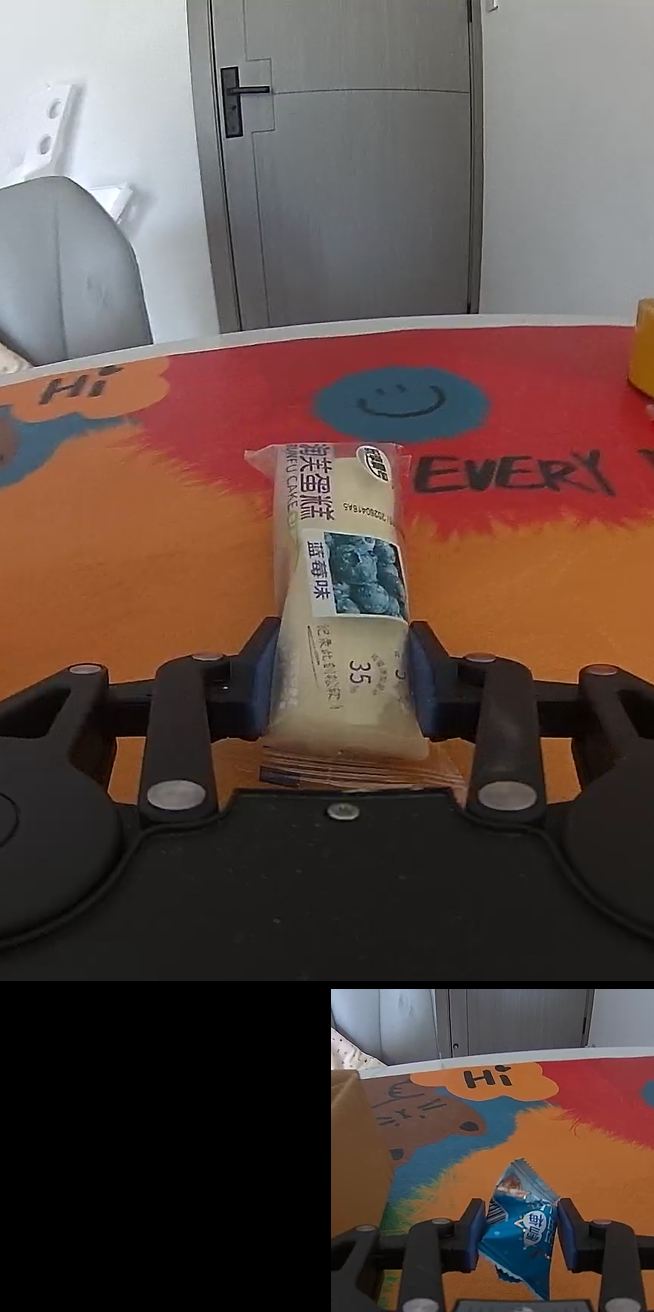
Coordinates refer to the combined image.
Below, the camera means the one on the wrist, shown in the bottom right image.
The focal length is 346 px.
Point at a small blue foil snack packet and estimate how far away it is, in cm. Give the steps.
Position in the image: (523, 1227)
Edge pixels: (487, 1225), (555, 1231)
Size in the image = √((555 − 487)² + (1231 − 1225)²) = 68 px
Actual size ≈ 2.6 cm
Depth = focal length × actual size / size in the image = 346 × 2.6 / 68 = 13.2 cm
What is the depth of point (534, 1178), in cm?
14.9
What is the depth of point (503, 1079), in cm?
39.0
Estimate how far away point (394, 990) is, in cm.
74.7
